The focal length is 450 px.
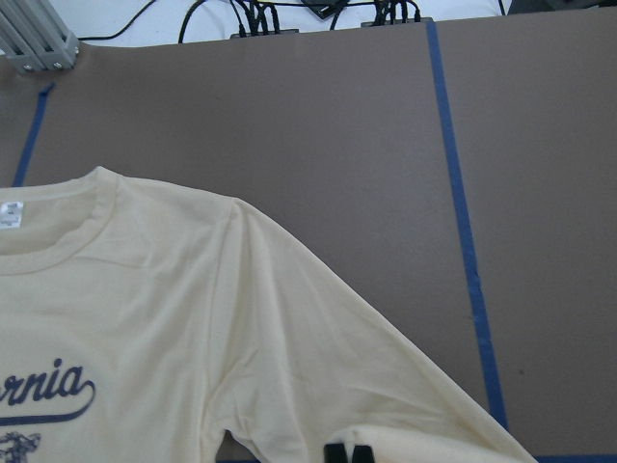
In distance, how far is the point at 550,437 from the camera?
0.945 feet

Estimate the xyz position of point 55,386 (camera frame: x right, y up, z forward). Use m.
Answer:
(-0.191, -0.117, 0.333)

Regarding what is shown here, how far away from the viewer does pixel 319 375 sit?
0.318 metres

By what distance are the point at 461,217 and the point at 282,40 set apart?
0.862 feet

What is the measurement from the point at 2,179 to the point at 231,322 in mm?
274

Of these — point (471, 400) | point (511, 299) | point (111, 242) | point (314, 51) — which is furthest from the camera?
point (314, 51)

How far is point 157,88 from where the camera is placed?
454 millimetres

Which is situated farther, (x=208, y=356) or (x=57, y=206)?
(x=57, y=206)

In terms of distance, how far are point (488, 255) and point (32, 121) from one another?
45.2 cm

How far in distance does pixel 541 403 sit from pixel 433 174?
19.0cm

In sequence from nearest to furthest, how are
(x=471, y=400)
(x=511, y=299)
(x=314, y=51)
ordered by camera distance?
1. (x=471, y=400)
2. (x=511, y=299)
3. (x=314, y=51)

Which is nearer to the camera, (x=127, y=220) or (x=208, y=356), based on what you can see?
(x=208, y=356)

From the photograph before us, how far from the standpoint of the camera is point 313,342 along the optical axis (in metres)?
0.329

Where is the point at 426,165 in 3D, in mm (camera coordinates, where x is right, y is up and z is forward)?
(101, 56, 385)

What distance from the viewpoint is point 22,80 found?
1.561 ft

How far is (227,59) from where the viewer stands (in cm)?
46.3

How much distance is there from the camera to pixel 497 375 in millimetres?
307

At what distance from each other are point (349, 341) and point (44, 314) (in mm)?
245

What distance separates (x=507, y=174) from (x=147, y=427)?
1.122 feet

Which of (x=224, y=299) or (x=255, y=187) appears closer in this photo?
(x=224, y=299)

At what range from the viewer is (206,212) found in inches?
15.17

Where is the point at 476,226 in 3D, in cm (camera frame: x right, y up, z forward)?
(13.3, 0.3, 35.6)

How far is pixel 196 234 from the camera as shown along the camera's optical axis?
37.7cm
